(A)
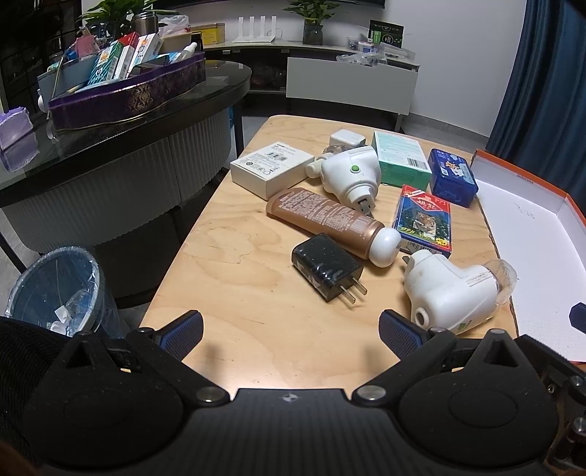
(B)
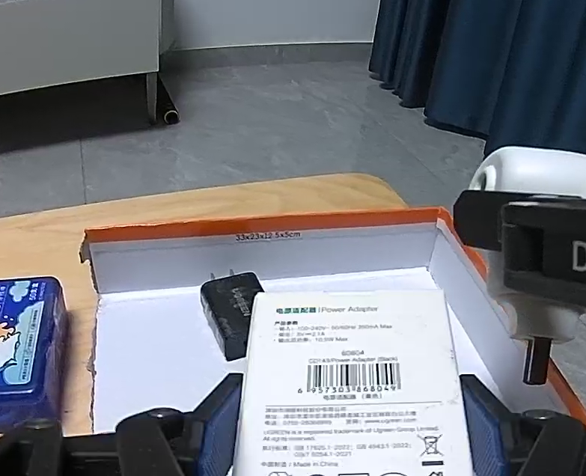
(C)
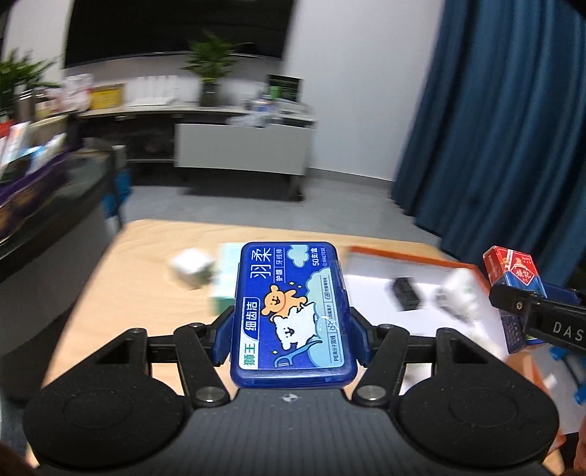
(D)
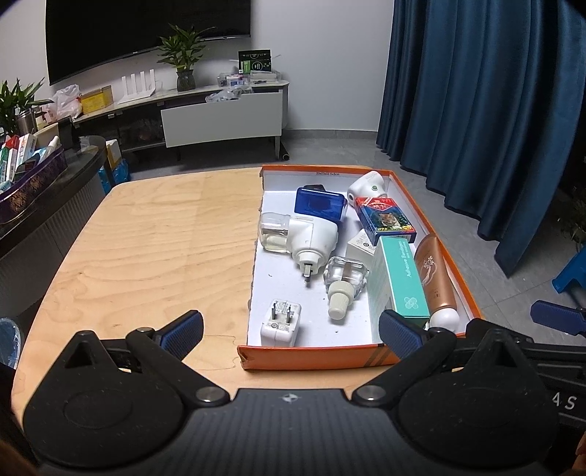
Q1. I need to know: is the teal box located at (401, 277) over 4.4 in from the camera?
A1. Yes.

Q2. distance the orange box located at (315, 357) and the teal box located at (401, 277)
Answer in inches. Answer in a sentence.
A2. The teal box located at (401, 277) lies at a distance from the orange box located at (315, 357) of about 4.0 in.

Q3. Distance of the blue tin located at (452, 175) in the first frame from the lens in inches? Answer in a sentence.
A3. Judging by eye, the blue tin located at (452, 175) in the first frame is 11.5 in from the camera.

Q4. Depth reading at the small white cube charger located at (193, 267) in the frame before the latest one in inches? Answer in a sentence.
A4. The picture puts the small white cube charger located at (193, 267) in the frame before the latest one at a depth of 12.3 in.

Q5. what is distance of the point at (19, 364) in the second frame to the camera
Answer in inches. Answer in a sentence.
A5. The distance from the camera to the point at (19, 364) in the second frame is 10.1 in.

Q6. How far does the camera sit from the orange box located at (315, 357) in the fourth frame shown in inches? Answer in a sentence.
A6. The distance between the lens and the orange box located at (315, 357) in the fourth frame shown is 8.6 in.

